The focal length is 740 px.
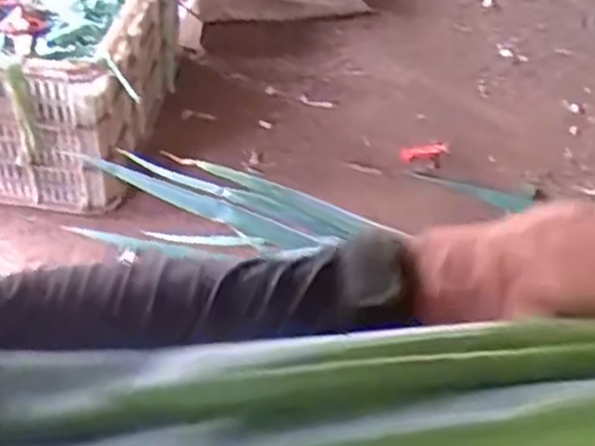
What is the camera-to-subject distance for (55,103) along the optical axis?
117.8 cm

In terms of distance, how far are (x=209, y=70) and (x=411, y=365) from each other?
62.48 inches

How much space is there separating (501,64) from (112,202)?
1.108 m

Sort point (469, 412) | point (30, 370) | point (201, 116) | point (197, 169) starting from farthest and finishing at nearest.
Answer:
1. point (201, 116)
2. point (197, 169)
3. point (30, 370)
4. point (469, 412)

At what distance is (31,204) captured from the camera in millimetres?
1327

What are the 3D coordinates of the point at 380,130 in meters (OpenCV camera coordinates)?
(0.192, -0.215, 1.714)

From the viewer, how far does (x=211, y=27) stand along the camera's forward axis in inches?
71.23

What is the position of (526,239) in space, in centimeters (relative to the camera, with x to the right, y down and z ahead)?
(8.9, 0.6, 29.4)

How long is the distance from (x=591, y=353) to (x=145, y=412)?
0.493 ft

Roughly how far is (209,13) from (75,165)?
82.0cm

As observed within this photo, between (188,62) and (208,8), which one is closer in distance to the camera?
(188,62)

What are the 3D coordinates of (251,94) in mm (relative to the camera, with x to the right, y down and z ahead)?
(-102, -282, 1617)

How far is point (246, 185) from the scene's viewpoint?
3.217 feet

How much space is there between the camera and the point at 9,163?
4.171ft

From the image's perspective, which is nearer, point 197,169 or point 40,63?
point 197,169

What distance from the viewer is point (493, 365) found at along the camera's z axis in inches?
9.84

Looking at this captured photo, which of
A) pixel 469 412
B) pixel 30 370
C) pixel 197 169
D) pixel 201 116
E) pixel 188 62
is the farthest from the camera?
pixel 188 62

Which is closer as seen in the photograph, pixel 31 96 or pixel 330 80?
pixel 31 96

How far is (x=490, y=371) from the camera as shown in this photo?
0.250 meters

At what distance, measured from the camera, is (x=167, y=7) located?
151.8 cm

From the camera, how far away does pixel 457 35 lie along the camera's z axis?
204.7 centimetres

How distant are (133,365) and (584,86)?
73.00 inches

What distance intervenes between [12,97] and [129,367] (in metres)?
0.997
